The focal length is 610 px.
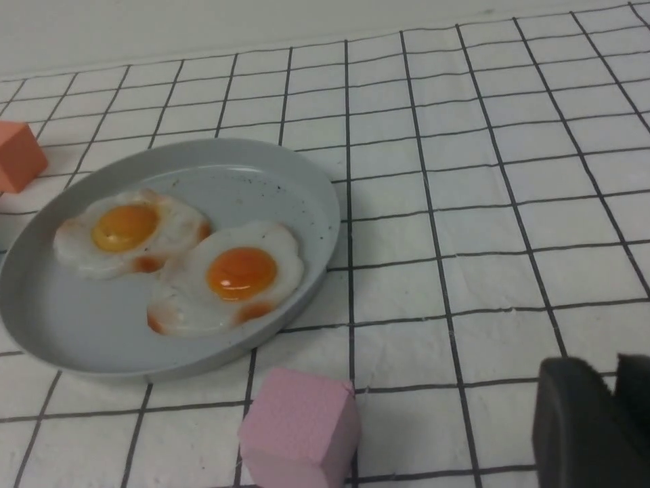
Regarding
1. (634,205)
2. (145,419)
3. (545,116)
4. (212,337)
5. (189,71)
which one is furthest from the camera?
(189,71)

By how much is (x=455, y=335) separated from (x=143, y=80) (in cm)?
37.3

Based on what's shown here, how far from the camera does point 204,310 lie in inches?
12.45

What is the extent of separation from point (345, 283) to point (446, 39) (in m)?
0.275

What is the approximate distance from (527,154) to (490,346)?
15.1 cm

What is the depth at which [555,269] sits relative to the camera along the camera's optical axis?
30.4 cm

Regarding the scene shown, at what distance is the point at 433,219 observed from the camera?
0.346 m

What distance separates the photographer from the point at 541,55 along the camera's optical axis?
18.05 inches

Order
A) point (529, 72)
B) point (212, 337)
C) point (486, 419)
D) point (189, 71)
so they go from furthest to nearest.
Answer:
point (189, 71) > point (529, 72) > point (212, 337) > point (486, 419)

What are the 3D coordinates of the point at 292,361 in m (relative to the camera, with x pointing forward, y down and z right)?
(0.289, 0.055, -0.015)

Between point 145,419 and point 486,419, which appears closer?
point 486,419

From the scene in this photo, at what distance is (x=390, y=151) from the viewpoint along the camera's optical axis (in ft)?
1.317

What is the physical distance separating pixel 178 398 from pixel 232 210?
13.2cm

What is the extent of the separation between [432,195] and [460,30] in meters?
0.213

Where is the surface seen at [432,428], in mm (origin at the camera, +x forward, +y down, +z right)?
(252, 76, 44)

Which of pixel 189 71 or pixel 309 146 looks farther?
pixel 189 71

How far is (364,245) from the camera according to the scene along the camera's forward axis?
34.0cm

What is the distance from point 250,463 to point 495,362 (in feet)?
0.376

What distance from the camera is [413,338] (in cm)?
28.7

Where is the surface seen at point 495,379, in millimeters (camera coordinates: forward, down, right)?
(264, 59, 74)

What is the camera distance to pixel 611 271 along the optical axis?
297mm

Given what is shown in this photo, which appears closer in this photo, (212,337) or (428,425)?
(428,425)

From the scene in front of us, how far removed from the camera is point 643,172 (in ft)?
1.135
